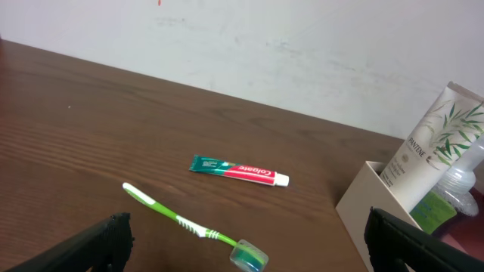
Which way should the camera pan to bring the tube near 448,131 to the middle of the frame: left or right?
right

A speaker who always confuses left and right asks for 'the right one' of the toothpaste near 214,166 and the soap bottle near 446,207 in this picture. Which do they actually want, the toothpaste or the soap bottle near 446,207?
the toothpaste

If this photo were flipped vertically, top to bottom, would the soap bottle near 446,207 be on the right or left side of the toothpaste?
right

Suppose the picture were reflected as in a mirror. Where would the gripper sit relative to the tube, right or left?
right

